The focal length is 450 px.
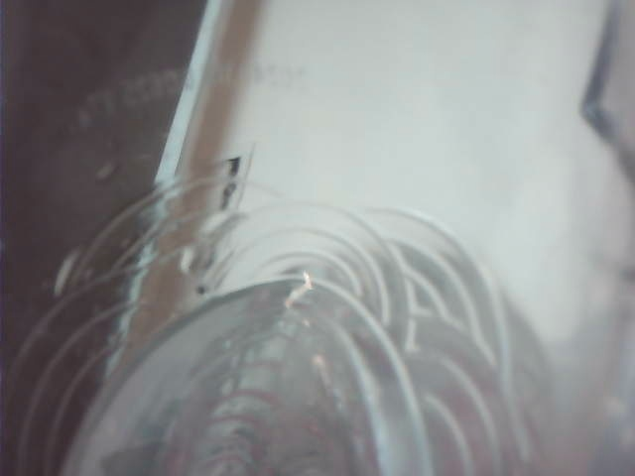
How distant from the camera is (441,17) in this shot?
253mm
